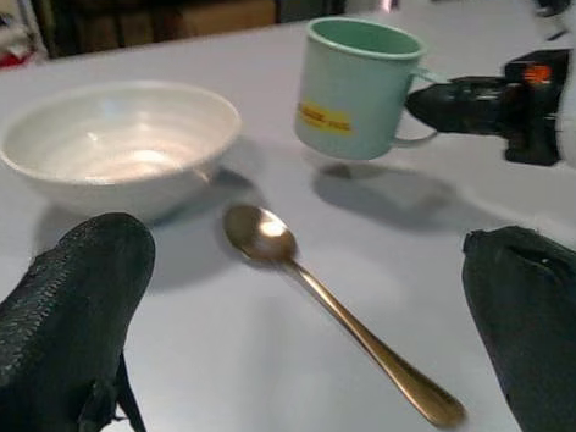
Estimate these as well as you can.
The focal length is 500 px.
Estimate the distance between the camera and the surface at (330,76). I need it in inches. Leave out the unit.
12.5
Which object lies further away from the lens, the surface at (269,416) or the surface at (209,127)?
surface at (209,127)
How far does the surface at (500,336) lie from the point of view of this shot (inches)? Leave out the unit.
3.5
